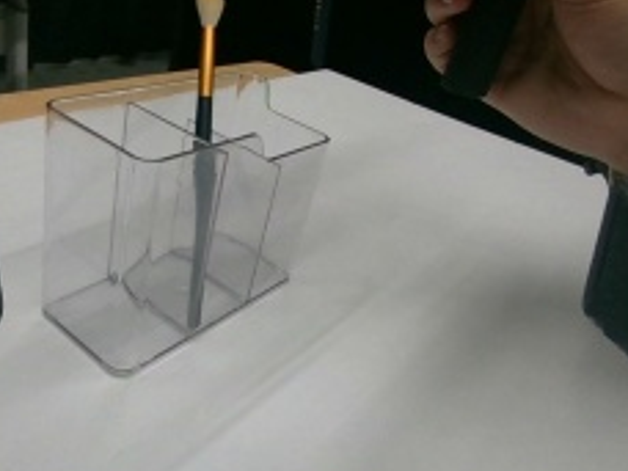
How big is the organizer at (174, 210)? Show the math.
Real span ≈ 12.8 cm
Edge pixels: (181, 341), (188, 77)
Apparent span = sqrt((188 - 181)^2 + (341 - 77)^2) = 264 px
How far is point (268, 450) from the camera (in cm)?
23.4
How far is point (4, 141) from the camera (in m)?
0.423
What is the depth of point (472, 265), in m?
0.398
